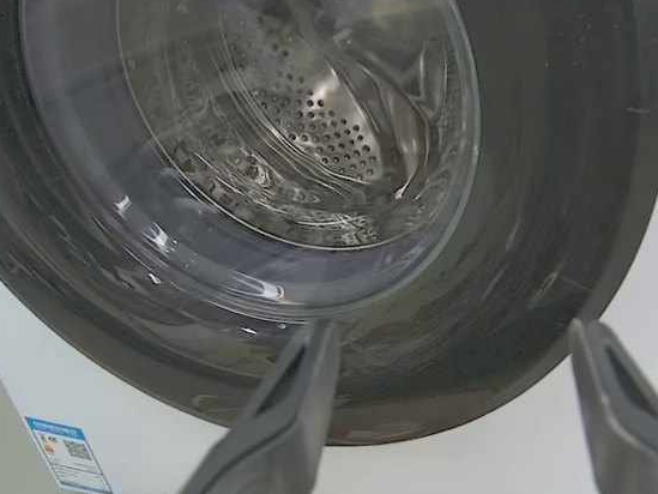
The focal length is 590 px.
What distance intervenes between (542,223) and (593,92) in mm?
78

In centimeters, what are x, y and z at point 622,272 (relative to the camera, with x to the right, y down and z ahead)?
(15.9, 1.3, 30.1)

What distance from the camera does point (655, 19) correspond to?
0.800 ft

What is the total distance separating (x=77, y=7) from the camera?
42.6 centimetres

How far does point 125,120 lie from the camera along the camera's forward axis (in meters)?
0.470

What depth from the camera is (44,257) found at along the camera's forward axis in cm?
48.1

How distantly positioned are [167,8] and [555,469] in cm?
44.9

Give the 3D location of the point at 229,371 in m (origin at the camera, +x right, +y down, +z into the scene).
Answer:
(-0.076, 0.096, 0.473)

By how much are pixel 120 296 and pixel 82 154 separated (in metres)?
0.106

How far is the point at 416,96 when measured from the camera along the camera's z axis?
1.289 feet

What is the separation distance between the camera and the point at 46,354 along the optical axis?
23.17 inches

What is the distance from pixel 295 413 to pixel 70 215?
421mm

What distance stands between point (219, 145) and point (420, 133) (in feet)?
0.508

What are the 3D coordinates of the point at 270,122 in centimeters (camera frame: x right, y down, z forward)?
(-4.0, -8.9, 45.1)

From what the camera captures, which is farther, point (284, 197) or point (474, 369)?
point (284, 197)

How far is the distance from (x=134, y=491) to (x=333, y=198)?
1.418ft

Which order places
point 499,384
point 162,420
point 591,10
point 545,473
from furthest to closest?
point 162,420
point 545,473
point 499,384
point 591,10

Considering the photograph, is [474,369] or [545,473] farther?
[545,473]

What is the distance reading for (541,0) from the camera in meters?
0.274

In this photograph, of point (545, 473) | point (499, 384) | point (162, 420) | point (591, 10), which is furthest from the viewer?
point (162, 420)

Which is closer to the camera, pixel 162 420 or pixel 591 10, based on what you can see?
pixel 591 10

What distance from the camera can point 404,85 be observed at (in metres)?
0.396

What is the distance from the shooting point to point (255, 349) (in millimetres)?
462
